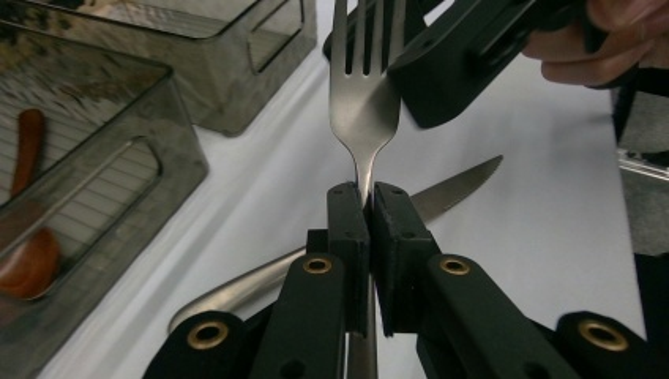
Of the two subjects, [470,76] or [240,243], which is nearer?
[470,76]

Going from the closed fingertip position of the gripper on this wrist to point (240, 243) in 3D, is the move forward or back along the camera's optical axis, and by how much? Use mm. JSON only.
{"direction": "forward", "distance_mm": 85}

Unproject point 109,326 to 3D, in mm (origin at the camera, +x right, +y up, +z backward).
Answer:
(-112, -68, -170)

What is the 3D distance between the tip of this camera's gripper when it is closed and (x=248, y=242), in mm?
107

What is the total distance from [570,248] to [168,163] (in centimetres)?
23.4

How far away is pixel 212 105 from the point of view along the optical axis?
23.2 cm

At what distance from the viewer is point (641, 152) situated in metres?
1.110

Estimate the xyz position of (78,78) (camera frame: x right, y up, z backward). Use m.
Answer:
(-0.167, 0.073, -0.221)

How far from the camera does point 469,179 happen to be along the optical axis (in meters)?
0.225

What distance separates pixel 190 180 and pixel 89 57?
9.2 centimetres

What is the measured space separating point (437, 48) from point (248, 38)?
0.558 ft

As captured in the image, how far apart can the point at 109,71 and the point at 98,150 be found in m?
0.082

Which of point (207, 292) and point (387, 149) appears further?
point (387, 149)

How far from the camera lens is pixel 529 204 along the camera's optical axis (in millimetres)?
216

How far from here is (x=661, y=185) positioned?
3.679ft

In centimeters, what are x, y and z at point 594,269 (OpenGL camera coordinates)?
(14.4, -4.4, -18.9)

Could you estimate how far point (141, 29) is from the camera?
8.10 inches

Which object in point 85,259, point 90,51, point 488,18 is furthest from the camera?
point 90,51

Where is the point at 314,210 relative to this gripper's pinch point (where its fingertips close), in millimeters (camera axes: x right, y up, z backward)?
(-22, -5, -99)

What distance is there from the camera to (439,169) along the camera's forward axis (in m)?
0.233

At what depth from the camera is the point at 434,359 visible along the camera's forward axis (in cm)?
6.8

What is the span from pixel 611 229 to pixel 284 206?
0.652 feet

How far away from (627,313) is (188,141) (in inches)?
9.99

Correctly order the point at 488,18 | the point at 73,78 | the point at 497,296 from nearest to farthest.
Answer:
the point at 497,296 < the point at 488,18 < the point at 73,78

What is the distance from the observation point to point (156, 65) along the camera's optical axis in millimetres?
181

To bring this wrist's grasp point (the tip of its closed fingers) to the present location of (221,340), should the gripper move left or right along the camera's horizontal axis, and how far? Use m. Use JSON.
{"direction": "left", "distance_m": 0.027}
